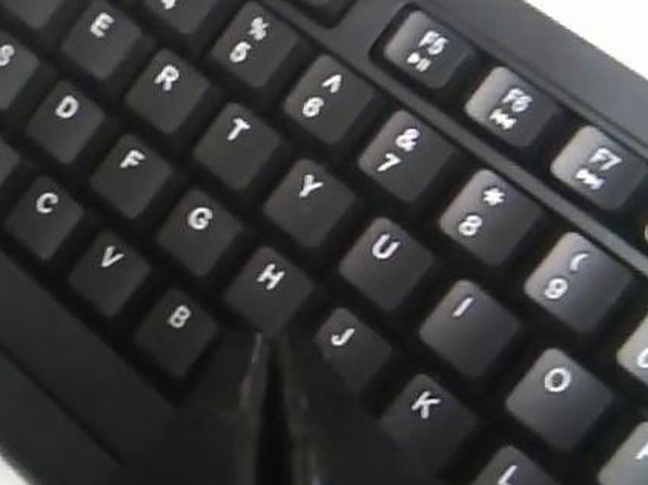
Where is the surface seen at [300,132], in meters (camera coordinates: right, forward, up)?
(-0.005, 0.152, 0.022)

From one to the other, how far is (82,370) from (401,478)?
0.330 feet

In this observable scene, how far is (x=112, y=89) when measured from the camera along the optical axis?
6.24 inches

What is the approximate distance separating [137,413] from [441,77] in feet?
0.30

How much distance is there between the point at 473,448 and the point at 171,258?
69 millimetres

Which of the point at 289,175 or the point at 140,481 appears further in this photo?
the point at 289,175

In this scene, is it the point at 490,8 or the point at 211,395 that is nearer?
the point at 211,395

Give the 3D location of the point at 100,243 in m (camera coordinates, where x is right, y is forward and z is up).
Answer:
(-0.047, 0.157, 0.000)

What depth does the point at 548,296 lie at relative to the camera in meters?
0.14

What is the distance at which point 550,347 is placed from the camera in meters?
0.14

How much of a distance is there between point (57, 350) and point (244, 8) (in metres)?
0.08

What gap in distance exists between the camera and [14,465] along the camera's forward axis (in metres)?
0.17

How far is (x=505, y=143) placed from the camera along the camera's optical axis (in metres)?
0.14

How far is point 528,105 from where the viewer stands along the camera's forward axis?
0.476ft

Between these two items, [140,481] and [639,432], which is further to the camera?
[639,432]

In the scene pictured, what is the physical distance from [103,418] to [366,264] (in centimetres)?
6.4

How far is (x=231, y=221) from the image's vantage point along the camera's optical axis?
152 millimetres

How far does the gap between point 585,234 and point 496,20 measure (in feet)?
0.14

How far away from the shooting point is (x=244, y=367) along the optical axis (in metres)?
0.10

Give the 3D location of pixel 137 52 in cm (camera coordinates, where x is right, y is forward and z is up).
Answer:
(-4.0, 15.8, 4.1)

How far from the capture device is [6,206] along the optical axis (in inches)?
6.34

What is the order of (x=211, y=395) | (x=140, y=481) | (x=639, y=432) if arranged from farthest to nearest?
(x=639, y=432), (x=211, y=395), (x=140, y=481)

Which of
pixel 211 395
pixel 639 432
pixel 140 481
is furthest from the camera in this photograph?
pixel 639 432
